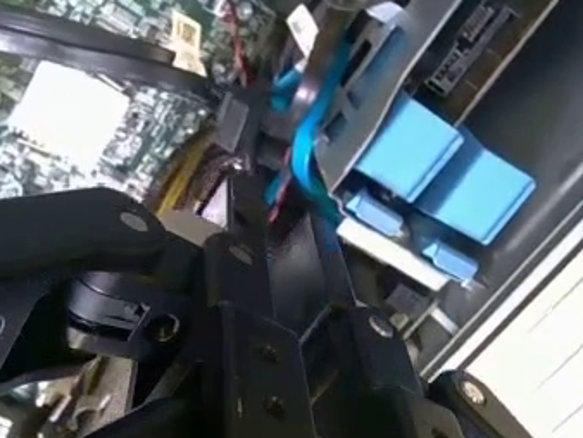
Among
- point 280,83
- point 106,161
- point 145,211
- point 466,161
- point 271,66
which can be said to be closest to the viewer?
point 145,211

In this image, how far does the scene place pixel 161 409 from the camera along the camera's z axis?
83 mm

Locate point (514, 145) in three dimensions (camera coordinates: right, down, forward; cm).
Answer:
(8.4, -2.7, 26.7)

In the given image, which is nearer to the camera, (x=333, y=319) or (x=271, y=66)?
(x=333, y=319)

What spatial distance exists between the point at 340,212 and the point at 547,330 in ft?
0.925

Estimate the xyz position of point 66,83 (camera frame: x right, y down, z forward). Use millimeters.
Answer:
(-105, -63, 316)

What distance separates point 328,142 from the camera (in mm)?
238

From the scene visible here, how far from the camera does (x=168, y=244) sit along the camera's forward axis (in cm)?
11.2

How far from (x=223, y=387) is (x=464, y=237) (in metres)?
0.161

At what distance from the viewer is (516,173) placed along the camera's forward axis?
0.216 meters

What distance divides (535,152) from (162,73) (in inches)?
5.74

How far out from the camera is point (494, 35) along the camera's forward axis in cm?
20.3

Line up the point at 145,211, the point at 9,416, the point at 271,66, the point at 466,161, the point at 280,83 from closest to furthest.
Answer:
the point at 145,211 < the point at 466,161 < the point at 280,83 < the point at 271,66 < the point at 9,416

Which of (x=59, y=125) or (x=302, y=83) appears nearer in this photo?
(x=302, y=83)

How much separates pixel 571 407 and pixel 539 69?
0.293 m

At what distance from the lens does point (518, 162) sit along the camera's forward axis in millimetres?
259

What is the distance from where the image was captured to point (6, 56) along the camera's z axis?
1.030 ft

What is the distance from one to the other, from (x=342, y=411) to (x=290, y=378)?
0.064 ft

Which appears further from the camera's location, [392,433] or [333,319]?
[333,319]

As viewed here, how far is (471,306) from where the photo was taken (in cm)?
24.0

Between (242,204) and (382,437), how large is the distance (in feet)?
0.201

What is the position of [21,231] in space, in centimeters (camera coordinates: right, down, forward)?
(-3.7, 0.2, 9.1)

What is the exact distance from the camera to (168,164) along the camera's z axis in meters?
0.278
